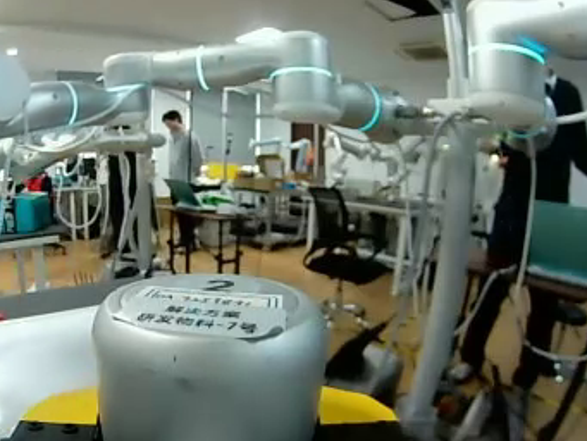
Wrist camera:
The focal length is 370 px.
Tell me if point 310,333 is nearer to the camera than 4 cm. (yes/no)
no

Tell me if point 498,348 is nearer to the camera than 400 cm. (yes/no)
yes

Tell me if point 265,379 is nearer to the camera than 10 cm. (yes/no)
yes

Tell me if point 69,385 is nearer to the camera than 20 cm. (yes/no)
no

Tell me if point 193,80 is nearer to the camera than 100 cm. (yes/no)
yes

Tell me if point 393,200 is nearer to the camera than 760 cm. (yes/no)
yes

